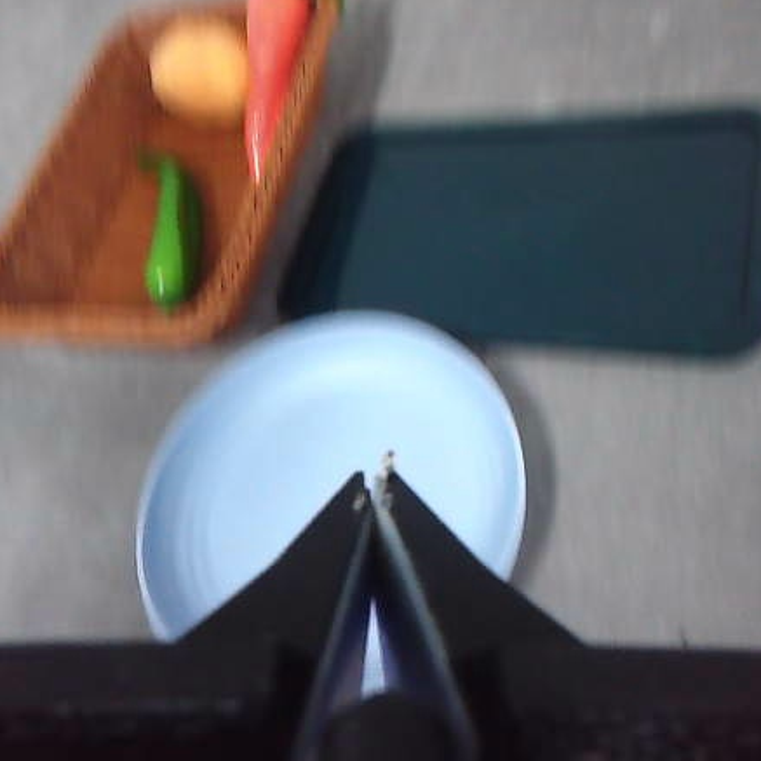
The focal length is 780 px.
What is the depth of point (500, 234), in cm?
44.3
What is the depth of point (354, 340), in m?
0.420
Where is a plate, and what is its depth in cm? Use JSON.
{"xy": [328, 431], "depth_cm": 42.2}
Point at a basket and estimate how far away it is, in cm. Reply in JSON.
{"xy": [67, 298], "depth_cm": 53.1}
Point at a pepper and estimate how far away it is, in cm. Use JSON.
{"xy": [171, 237], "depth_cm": 47.6}
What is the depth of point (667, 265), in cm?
39.7
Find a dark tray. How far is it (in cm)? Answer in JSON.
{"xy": [552, 230], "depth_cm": 43.2}
